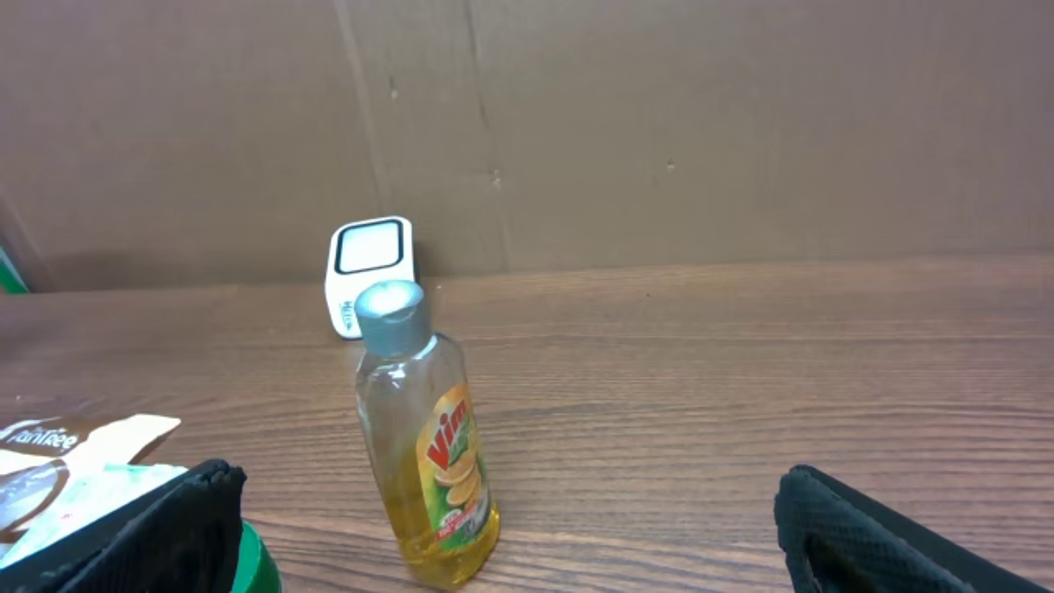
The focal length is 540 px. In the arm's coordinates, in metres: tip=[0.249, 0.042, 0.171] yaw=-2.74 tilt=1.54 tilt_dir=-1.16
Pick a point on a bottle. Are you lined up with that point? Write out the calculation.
Bottle: at (412, 386)
Spot straight below the gripper: below the image
Error right in the image ≈ -0.058 m
Error up in the image ≈ 0.124 m
Image right, in the arm's axes = (cos(yaw), sin(yaw)) = (cos(-2.74), sin(-2.74)) = (-0.920, -0.391)
Image up, in the arm's axes = (-sin(yaw), cos(yaw)) = (0.391, -0.920)
Move = error right × image right + error up × image up = -0.058 × (-0.920, -0.391) + 0.124 × (0.391, -0.920) = (0.102, -0.091) m
Goal = tip + move = (0.249, 0.042) + (0.102, -0.091) = (0.351, -0.049) m
Length of the move = √(0.102² + (-0.091)²) = 0.137 m
Lined up (within 0.02 m)? 0.137 ≥ 0.02, so no
